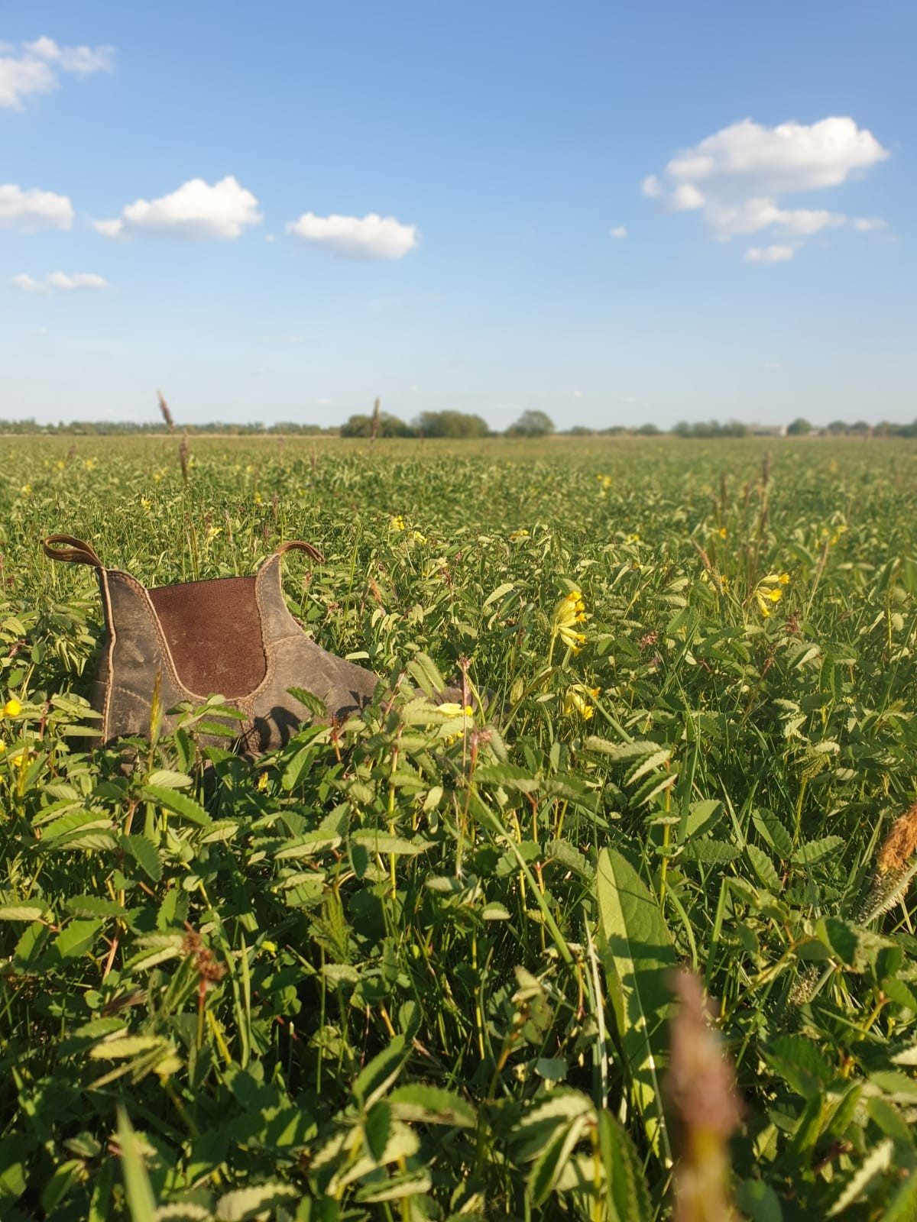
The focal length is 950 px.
Q: From where the camera stands, is the brown boot at pixel <211, 653> or the green leaf at pixel <637, 985> closer? Tell me briefly.
A: That's the green leaf.
Q: I want to know how far the brown boot at pixel <211, 653> is from the green leaf at pixel <637, 985>. (Unit: cm) Tell me briefly.
A: Best guess: 35.5 cm.
